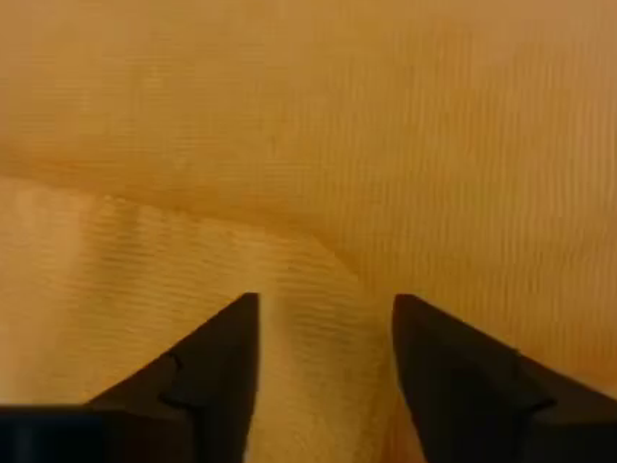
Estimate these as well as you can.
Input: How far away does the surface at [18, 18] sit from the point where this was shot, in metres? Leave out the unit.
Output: 0.126
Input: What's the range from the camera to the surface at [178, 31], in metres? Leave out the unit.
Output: 0.126
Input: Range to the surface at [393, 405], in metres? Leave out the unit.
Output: 0.118
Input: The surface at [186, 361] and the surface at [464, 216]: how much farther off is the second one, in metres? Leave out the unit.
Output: 0.054
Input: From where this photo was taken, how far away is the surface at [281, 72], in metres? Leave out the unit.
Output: 0.126
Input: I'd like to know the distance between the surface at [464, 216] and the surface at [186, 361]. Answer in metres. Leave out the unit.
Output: 0.083
